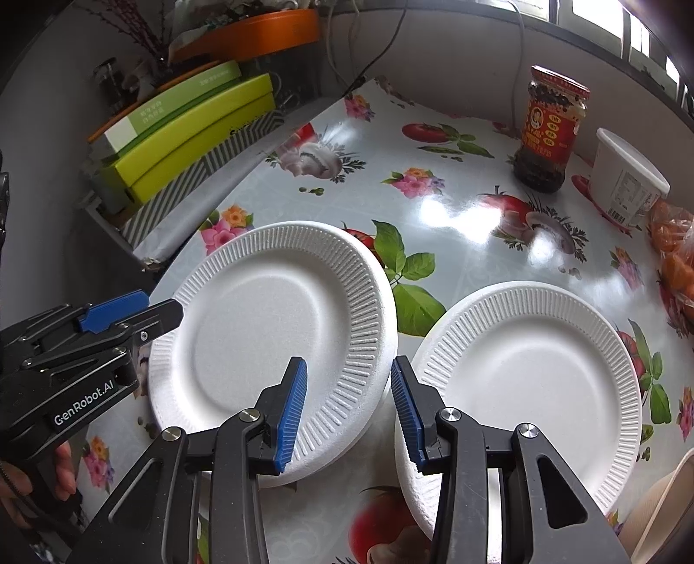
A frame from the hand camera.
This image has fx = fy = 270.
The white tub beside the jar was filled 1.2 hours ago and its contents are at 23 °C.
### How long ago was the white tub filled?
1.2 hours ago

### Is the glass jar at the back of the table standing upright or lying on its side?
The jar is standing upright.

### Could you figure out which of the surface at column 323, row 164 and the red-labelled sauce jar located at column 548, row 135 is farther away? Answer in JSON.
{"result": "surface at column 323, row 164"}

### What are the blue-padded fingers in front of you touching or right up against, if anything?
The rim of a white plate

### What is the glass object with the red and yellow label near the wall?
A jar of sauce

